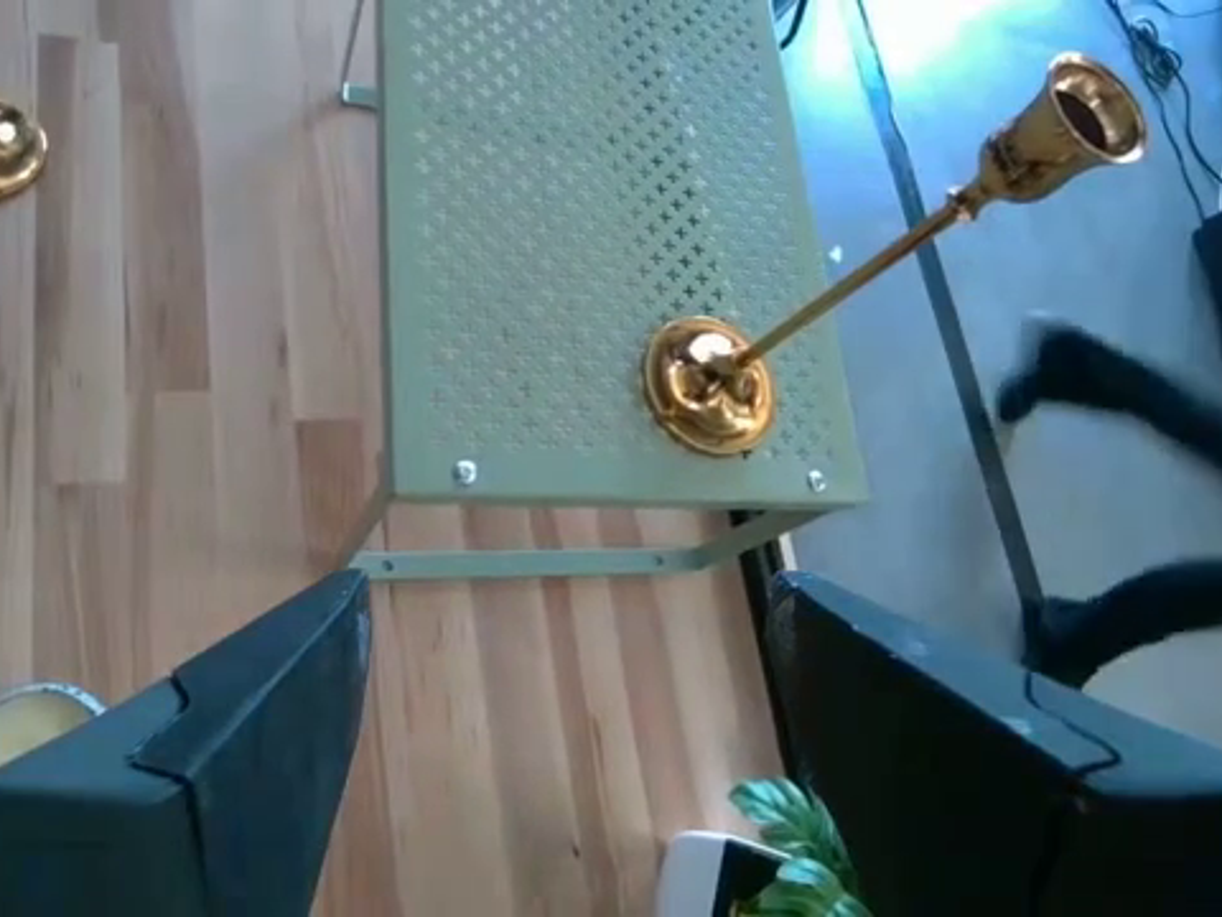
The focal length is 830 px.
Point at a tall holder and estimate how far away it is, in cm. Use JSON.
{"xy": [1078, 131], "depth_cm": 21.1}
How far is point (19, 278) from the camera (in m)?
0.442
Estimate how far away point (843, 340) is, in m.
1.786
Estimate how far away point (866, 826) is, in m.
0.084
